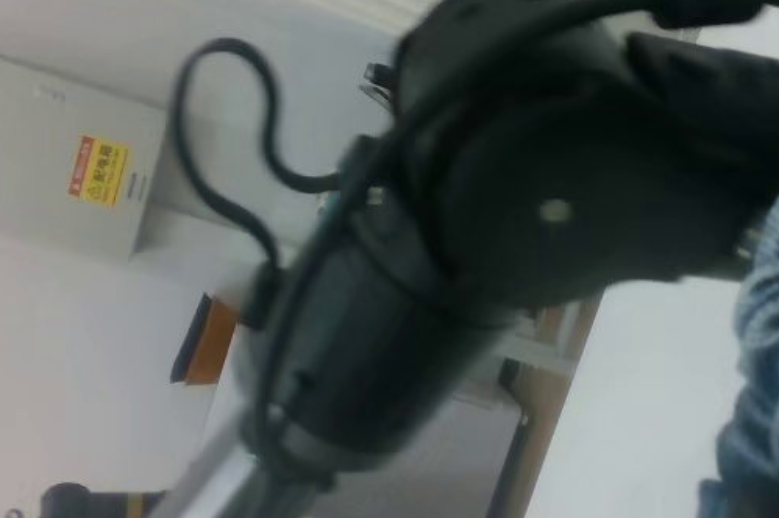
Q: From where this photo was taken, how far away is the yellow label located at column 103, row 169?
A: 2.933 meters
